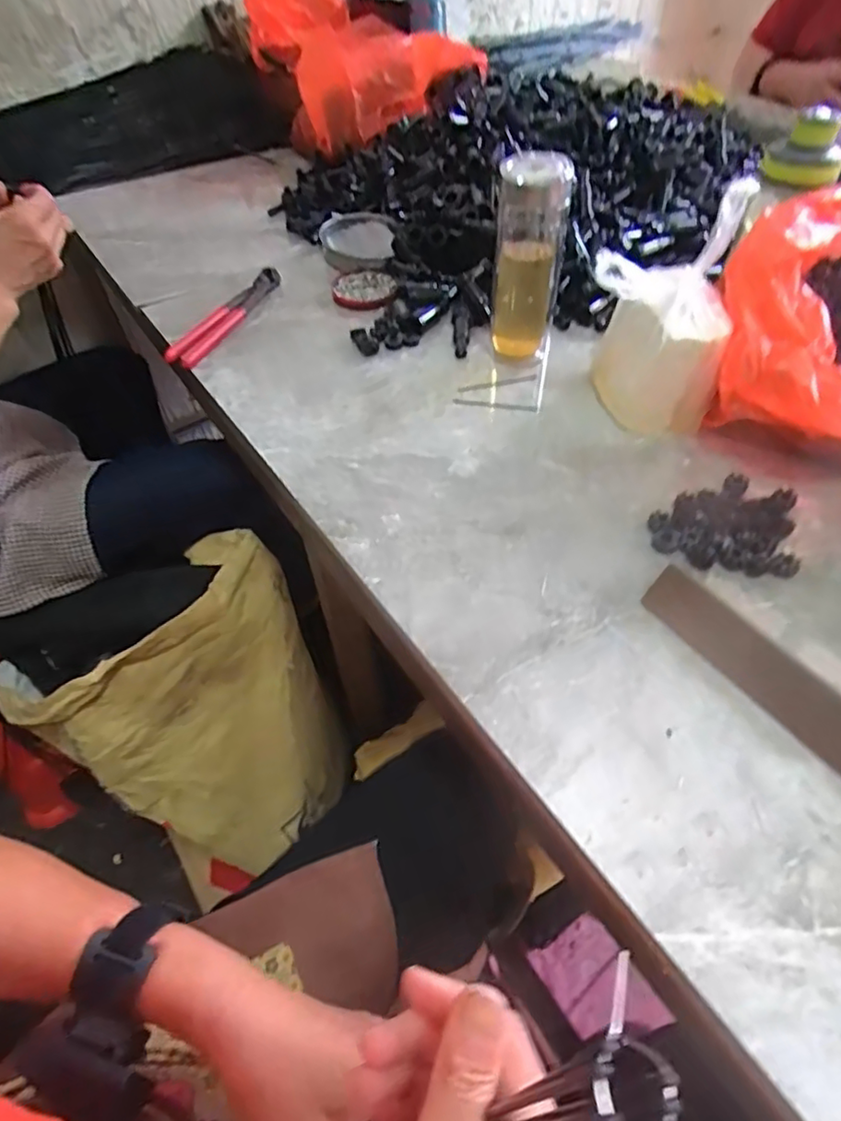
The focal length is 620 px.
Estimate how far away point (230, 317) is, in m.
0.695
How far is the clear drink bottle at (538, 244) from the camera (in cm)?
59.9
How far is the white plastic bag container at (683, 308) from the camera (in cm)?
54.3
